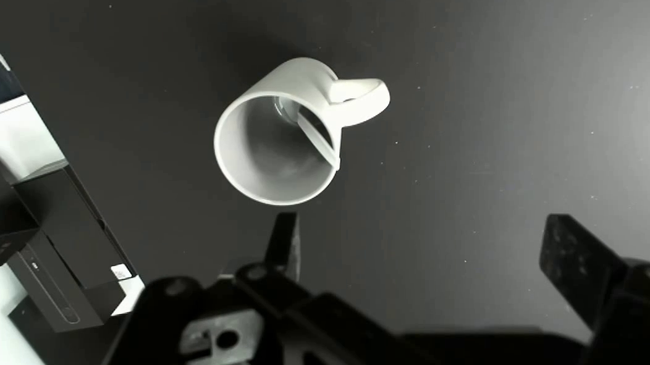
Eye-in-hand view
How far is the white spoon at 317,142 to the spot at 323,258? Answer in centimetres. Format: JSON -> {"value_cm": 21.7}
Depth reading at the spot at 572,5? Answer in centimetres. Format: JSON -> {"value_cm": 35.4}
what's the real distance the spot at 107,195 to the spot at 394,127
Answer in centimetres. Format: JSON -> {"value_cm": 31.7}
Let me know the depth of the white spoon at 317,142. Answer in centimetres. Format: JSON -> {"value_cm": 32.0}
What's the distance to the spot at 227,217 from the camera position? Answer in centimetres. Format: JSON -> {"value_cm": 49.5}
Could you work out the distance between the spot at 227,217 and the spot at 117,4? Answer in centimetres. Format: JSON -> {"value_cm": 22.9}
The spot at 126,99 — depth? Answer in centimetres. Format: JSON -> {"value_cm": 44.2}
